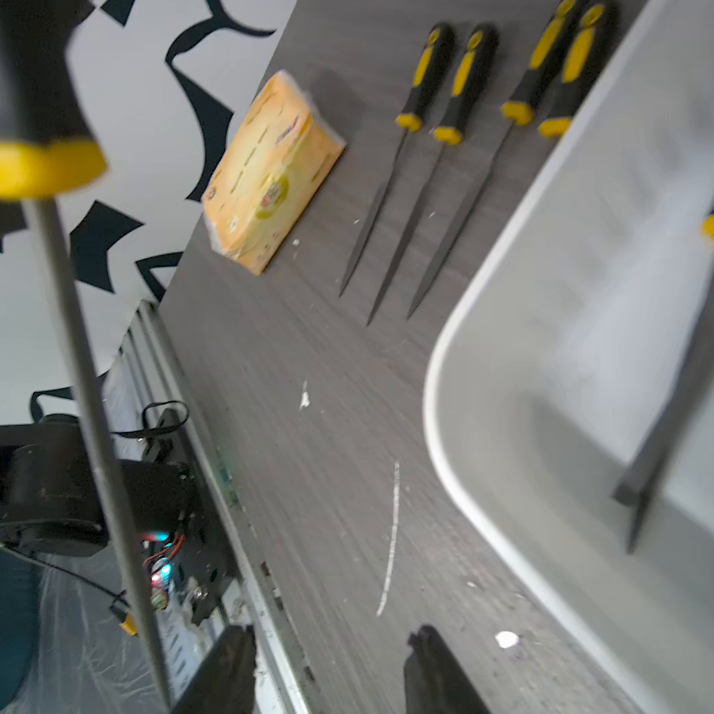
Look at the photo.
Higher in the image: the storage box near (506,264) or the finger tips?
The storage box near (506,264) is higher in the image.
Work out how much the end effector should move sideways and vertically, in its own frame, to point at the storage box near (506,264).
It's 6.0 centimetres to the right and 5.1 centimetres up in the gripper's frame.
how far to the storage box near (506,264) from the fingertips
Something like 13.1 centimetres.
